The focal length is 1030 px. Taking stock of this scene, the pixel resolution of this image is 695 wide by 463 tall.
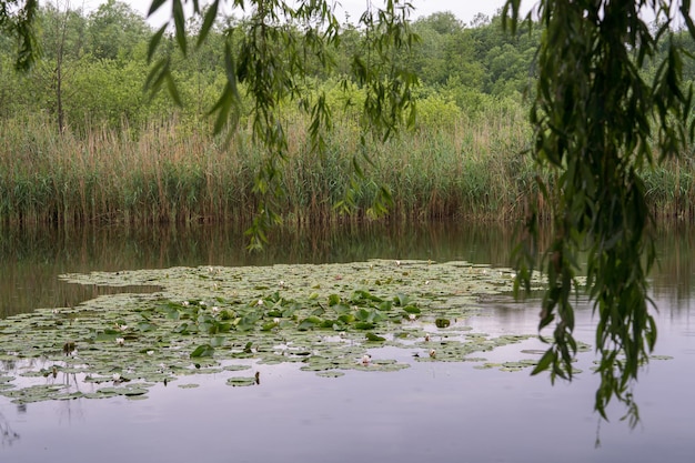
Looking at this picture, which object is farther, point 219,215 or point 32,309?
point 219,215

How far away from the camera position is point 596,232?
2.51 m

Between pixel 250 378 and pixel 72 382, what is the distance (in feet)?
2.84

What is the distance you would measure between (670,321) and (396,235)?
7.71 metres

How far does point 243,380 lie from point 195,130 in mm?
12228

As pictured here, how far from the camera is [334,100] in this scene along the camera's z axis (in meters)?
38.6

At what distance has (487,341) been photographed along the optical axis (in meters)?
6.05

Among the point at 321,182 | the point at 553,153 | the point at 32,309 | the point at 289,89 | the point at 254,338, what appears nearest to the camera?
the point at 553,153

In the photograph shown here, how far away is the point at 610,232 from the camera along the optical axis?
2.49m

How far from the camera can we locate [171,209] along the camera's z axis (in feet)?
53.7

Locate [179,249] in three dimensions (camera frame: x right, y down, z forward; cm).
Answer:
(-205, 22, 1252)

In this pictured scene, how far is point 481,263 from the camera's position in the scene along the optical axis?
34.9ft

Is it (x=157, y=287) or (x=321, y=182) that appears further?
(x=321, y=182)

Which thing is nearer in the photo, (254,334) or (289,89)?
(289,89)

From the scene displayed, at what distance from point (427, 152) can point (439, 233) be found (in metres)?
2.64

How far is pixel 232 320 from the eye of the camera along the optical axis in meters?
6.74

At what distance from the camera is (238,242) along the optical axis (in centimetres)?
1330

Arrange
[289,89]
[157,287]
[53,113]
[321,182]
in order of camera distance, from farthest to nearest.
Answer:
[53,113]
[321,182]
[157,287]
[289,89]

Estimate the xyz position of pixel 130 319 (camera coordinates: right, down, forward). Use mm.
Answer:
(-1459, 590, 6922)

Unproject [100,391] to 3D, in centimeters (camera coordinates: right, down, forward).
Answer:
(-115, 75, 480)

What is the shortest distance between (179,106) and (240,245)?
10677mm

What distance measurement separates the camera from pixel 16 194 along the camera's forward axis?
1600 centimetres

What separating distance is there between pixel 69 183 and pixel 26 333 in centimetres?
992
